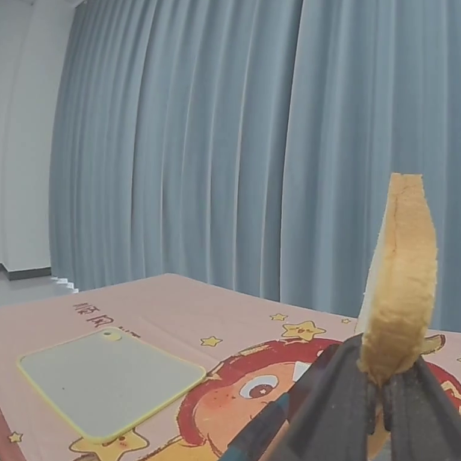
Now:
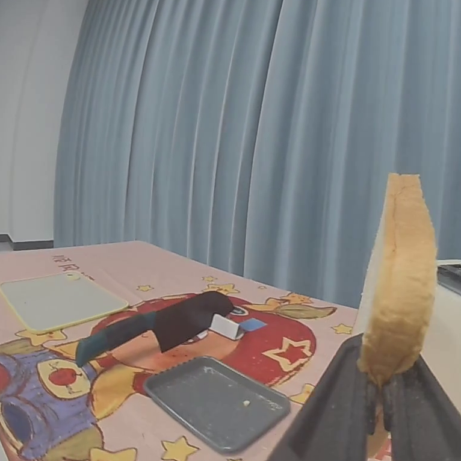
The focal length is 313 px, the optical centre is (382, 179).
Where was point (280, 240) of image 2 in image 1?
[319, 259]
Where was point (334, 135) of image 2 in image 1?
[373, 142]
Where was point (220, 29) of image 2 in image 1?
[230, 35]
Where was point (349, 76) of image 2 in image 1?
[387, 79]
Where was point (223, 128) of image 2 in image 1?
[243, 141]
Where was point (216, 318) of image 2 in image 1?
hidden
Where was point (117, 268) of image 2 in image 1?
[161, 316]
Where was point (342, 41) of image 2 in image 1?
[372, 43]
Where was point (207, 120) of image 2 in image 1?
[223, 133]
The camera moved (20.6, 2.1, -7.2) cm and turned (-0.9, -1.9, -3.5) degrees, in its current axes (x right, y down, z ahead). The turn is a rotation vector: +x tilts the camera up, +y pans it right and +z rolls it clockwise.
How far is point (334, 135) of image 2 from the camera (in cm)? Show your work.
Match in image 1: (373, 142)
Lens distortion: small
With the camera's turn undone = (373, 142) rotated by (0.9, 1.9, 3.5) degrees = (386, 137)
Parallax in x = 386 - 334 = 52 px
Pixels from centre = 386 - 382 = 4 px
Depth = (focal length * move right - pixels from centre * move ahead) / parallax = (313 * 20.6 - 4 * (-7.2)) / 52 = (6447.8 - (-28.8)) / 52 = 6476.6 / 52 = 124.6 cm
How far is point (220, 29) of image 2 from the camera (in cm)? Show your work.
Match in image 1: (230, 35)
Lens distortion: too large to triangulate
Depth by eye ≈ 147.1 cm
